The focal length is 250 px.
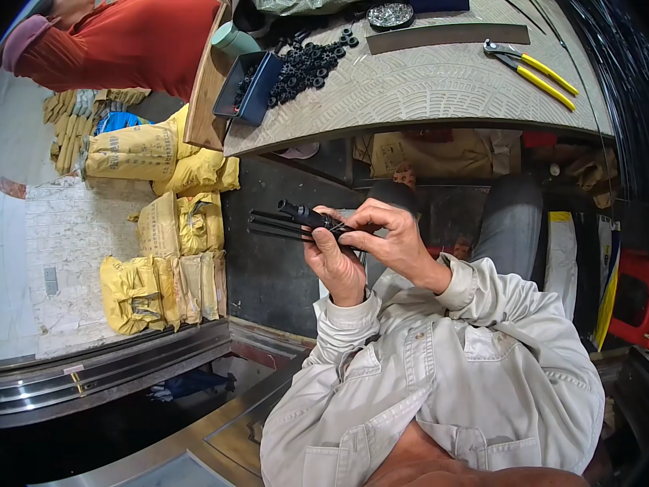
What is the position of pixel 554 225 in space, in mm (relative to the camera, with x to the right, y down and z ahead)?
(876, -71, 641)

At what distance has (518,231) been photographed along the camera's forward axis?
0.381m

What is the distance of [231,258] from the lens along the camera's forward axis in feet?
4.935

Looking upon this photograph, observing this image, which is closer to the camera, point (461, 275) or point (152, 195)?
point (461, 275)

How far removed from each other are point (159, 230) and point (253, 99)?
117.1cm

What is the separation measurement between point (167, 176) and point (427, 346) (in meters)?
1.631

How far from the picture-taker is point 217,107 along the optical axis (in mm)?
416

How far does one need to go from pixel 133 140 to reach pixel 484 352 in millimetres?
1699

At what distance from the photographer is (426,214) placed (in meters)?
1.001

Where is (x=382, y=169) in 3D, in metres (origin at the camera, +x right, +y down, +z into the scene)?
(0.234, -0.298, 0.953)

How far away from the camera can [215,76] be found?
0.413m

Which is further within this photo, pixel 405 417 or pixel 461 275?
pixel 461 275

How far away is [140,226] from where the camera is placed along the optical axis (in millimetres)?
1290

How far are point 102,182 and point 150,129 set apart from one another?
458 millimetres

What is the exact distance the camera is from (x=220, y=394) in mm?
1835

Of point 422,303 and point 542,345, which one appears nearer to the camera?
point 542,345

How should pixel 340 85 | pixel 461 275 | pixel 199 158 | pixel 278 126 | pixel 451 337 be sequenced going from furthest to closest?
1. pixel 199 158
2. pixel 278 126
3. pixel 340 85
4. pixel 461 275
5. pixel 451 337

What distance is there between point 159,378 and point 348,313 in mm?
1367

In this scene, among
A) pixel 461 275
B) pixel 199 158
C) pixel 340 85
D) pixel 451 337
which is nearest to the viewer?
pixel 451 337

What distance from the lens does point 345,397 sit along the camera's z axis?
0.250 m

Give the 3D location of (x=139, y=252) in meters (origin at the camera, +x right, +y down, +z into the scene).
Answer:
(-1.266, 0.056, 1.357)

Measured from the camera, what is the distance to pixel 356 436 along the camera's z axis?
6.42 inches

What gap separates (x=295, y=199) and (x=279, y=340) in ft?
2.667
